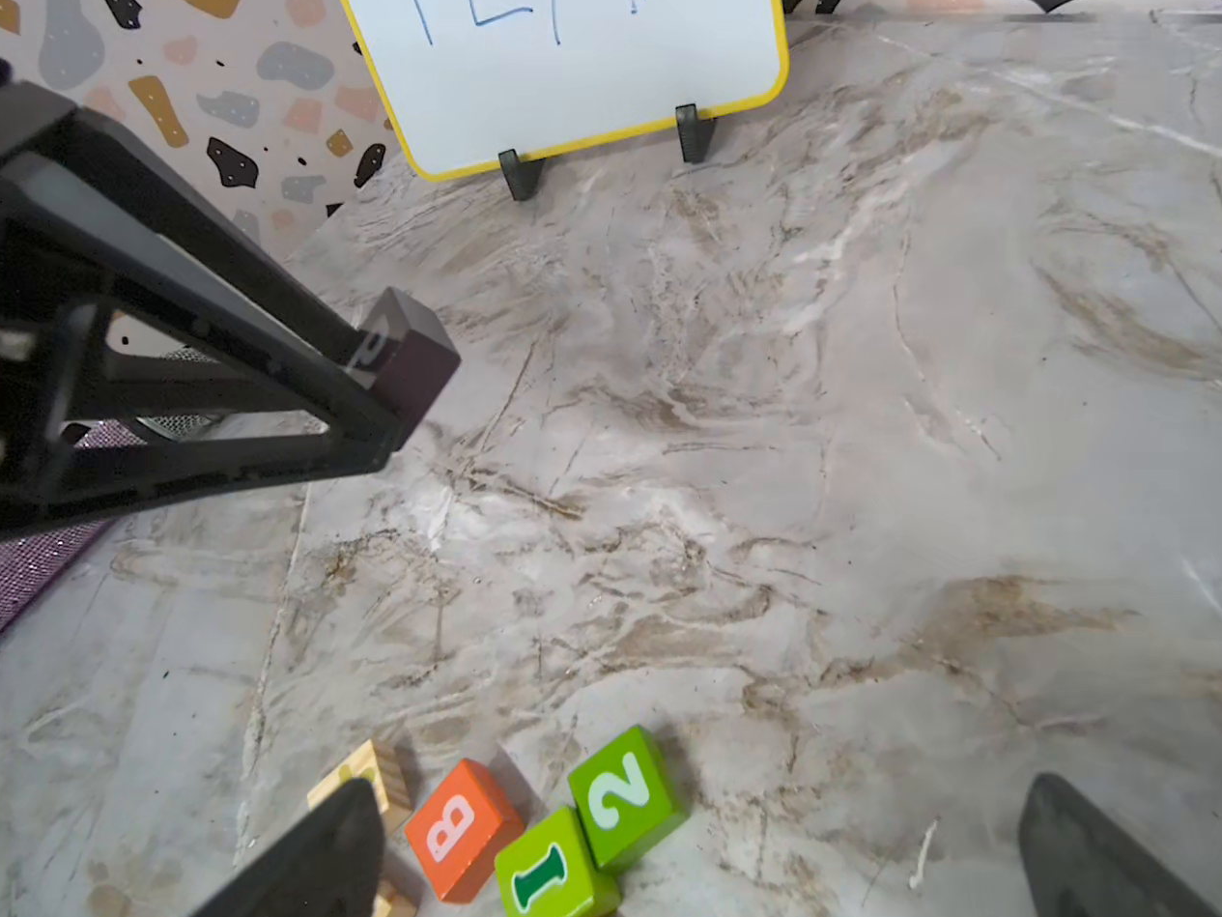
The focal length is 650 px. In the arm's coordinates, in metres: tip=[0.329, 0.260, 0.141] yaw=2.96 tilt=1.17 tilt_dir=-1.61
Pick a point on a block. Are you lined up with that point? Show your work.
Block: pixel (462, 824)
Going straight down, the gripper lands at: (846, 907)
Gap right in the image ≈ -0.125 m
Gap up in the image ≈ 0.024 m
Image right, in the arm's axes = (cos(yaw), sin(yaw)) = (cos(2.96), sin(2.96)) = (-0.984, 0.181)
Image up, in the arm's axes = (-sin(yaw), cos(yaw)) = (-0.181, -0.984)
Move = gap right × image right + gap up × image up = -0.125 × (-0.984, 0.181) + 0.024 × (-0.181, -0.984) = (0.119, -0.046) m
Goal = tip + move = (0.329, 0.260) + (0.119, -0.046) = (0.448, 0.214) m
Distance to move = √(0.119² + (-0.046)²) = 0.128 m
Lined up (within 0.02 m)? 0.128 ≥ 0.02, so no
